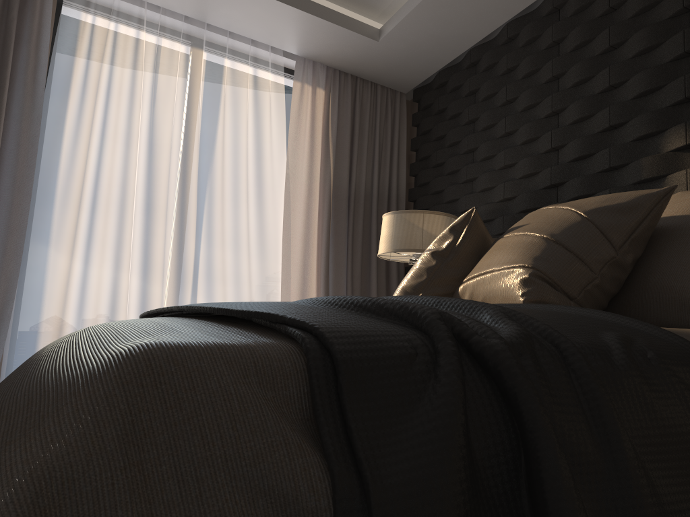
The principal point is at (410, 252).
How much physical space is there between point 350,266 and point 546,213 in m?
2.62

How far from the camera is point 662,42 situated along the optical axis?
2578 mm

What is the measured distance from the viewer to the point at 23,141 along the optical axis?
10.1 ft

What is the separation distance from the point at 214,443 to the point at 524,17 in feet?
11.5

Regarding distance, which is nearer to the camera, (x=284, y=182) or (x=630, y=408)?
(x=630, y=408)

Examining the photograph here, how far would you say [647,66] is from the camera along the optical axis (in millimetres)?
2658

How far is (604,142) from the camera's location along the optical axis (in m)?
2.83

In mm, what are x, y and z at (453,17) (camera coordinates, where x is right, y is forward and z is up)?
(265, 3584, 1421)

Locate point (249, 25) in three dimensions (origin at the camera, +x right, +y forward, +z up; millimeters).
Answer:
(-1026, 3792, 1452)

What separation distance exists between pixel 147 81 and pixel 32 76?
623 millimetres

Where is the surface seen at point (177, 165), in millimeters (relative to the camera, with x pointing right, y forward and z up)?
(-1442, 3675, 538)

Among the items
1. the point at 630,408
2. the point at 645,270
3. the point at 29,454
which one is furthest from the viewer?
the point at 645,270

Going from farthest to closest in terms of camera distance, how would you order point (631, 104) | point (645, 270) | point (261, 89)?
point (261, 89)
point (631, 104)
point (645, 270)

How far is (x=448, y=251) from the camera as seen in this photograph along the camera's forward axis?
192cm

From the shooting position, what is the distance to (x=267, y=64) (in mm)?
4035

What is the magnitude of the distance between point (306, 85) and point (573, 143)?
205 centimetres

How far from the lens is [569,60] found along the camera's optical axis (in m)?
3.10

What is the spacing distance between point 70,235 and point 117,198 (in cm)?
33

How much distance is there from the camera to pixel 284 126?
4.10 meters

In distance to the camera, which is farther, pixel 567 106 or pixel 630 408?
pixel 567 106

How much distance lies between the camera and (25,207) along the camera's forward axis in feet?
10.1

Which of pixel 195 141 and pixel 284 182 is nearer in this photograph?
pixel 195 141

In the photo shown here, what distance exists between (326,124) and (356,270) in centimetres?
107
